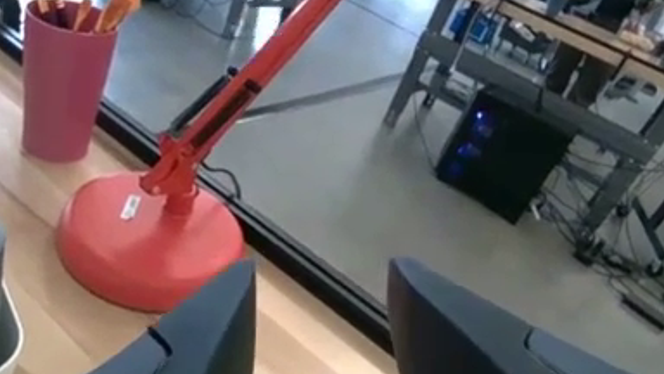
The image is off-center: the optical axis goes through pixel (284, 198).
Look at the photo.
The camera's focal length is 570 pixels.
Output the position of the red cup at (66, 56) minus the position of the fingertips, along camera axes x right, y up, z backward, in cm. -18.6, 12.8, -35.1
